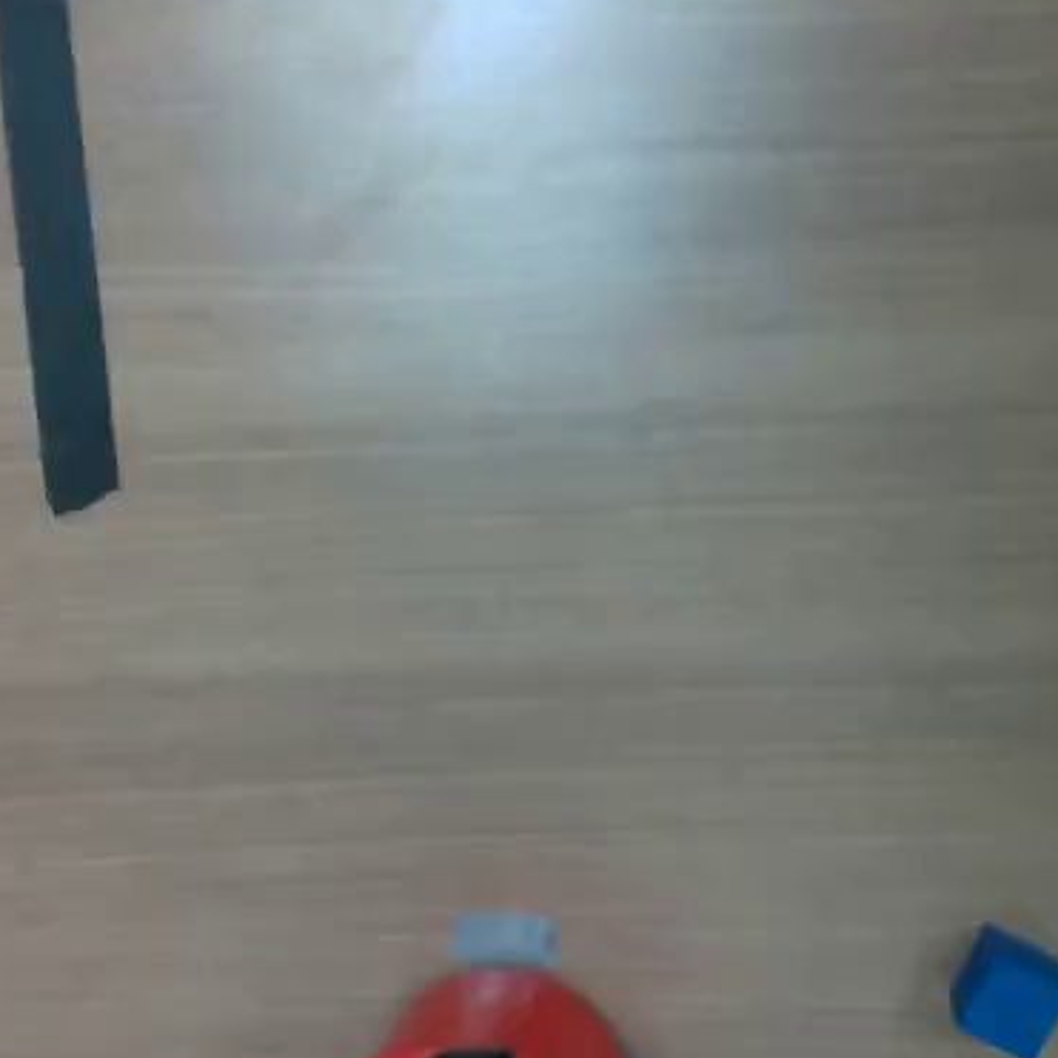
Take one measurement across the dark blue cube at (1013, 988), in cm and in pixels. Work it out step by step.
Physical size ≈ 3.2 cm
Edges: (986, 1043), (1034, 948)
Size in pixels = √((1034 − 986)² + (1043 − 948)²) = 106 px
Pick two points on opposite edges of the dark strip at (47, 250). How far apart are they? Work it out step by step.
Physical size ≈ 2.2 cm
Edges: (21, 253), (92, 245)
Size in pixels = √((92 − 21)² + (253 − 245)²) = 71 px
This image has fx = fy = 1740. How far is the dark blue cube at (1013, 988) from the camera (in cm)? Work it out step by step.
Depth = focal length × physical size ÷ size in pixels = 1740 × 3.2 ÷ 106 = 52.5 cm
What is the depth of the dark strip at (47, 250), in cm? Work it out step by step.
Depth = focal length × physical size ÷ size in pixels = 1740 × 2.2 ÷ 71 = 53.9 cm
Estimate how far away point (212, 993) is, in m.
0.562
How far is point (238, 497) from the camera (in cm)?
53.6
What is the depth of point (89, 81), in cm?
52.1
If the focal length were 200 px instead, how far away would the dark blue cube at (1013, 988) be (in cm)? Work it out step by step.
Depth = focal length × physical size ÷ size in pixels = 200 × 3.2 ÷ 106 = 6.0 cm
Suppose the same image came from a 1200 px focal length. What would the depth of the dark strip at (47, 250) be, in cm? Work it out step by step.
Depth = focal length × physical size ÷ size in pixels = 1200 × 2.2 ÷ 71 = 37.2 cm
